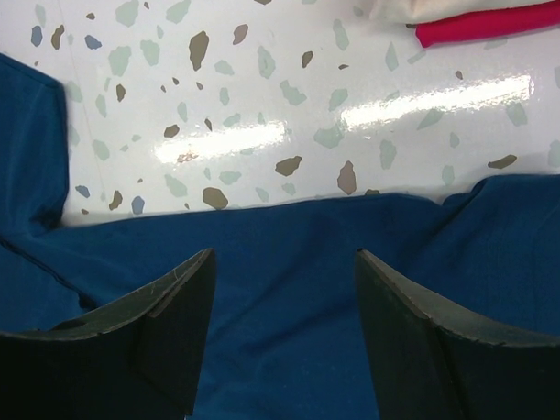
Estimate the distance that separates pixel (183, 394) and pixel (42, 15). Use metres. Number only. 0.315
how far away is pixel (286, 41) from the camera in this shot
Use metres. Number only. 0.224
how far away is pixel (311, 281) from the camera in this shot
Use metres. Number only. 0.244
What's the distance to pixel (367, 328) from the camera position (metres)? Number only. 0.124
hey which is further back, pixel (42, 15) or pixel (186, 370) pixel (42, 15)
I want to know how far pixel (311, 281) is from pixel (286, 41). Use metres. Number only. 0.155
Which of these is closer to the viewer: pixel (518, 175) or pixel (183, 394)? pixel (183, 394)
